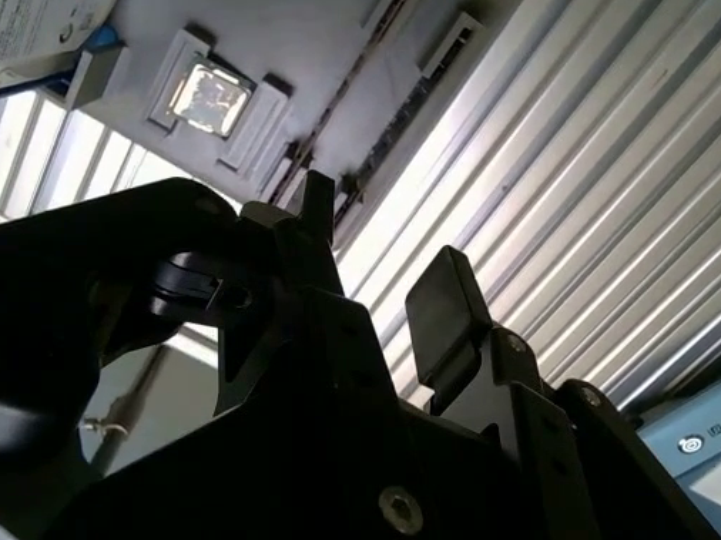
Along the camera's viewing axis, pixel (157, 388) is 46.5 cm out.
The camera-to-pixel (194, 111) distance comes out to 30.0 cm.
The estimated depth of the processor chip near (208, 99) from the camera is 29.8 cm.
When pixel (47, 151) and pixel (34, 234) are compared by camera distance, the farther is pixel (47, 151).
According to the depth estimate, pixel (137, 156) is 33.0 cm from the camera.
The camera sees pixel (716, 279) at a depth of 36.6 cm.
